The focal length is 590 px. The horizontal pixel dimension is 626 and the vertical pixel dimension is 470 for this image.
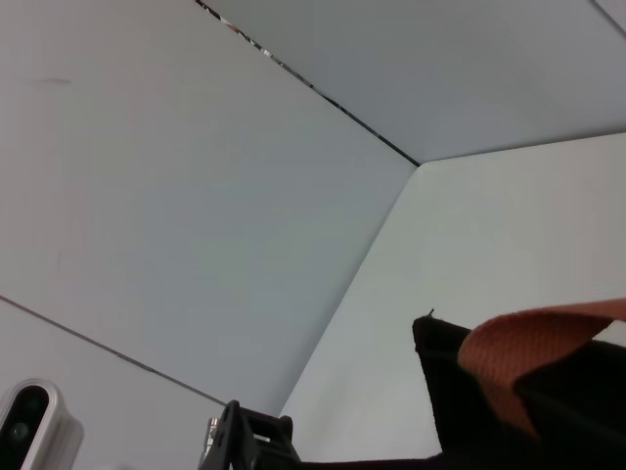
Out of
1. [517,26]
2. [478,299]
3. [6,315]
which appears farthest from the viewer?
[6,315]

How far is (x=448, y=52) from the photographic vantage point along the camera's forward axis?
0.546m

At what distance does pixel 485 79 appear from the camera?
556 millimetres

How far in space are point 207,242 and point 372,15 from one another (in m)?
0.335

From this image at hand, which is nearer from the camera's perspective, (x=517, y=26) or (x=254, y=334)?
(x=517, y=26)

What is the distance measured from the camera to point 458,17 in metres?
0.494

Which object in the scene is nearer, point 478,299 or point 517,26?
point 517,26

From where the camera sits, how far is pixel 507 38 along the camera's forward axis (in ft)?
1.598

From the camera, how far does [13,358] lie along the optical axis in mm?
659

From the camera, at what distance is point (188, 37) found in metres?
0.701

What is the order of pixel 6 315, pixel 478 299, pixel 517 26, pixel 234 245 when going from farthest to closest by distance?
pixel 234 245 > pixel 6 315 > pixel 478 299 > pixel 517 26

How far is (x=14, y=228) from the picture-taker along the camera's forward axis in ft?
2.138

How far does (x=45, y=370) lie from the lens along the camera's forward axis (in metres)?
0.671

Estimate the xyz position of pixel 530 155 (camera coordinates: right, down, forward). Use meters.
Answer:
(0.219, -0.084, 0.620)

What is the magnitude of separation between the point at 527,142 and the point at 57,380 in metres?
0.579

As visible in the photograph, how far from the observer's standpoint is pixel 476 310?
55.8 centimetres

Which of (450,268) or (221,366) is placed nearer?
(450,268)

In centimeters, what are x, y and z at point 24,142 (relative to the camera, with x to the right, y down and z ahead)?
(-32.0, -10.2, 65.1)

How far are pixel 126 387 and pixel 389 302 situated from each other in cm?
32.7

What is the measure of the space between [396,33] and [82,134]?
14.33 inches

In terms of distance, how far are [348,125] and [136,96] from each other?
10.55 inches

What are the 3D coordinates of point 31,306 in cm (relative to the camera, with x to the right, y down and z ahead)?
(-31.9, 7.8, 66.3)

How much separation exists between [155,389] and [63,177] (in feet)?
0.884
